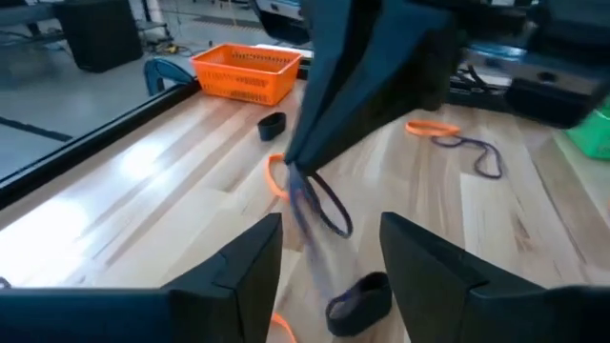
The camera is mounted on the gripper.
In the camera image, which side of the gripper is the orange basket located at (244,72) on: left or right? left
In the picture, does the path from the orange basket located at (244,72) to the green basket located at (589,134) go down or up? down
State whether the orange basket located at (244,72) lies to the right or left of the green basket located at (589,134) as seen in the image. left
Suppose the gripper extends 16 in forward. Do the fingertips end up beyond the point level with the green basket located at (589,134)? yep
